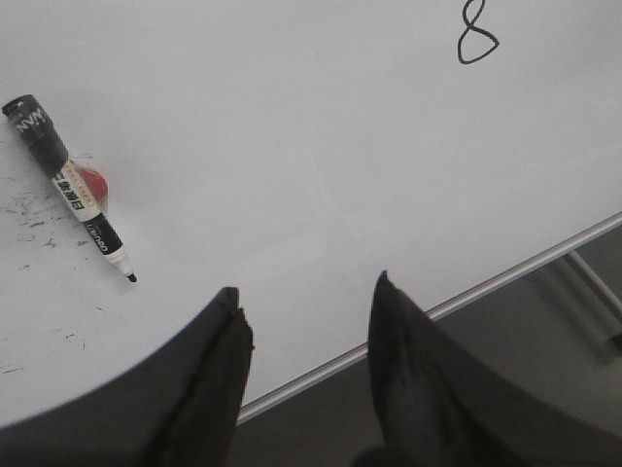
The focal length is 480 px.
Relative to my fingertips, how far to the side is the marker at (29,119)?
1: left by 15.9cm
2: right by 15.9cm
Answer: 1
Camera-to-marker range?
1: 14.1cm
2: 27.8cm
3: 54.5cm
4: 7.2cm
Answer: 2
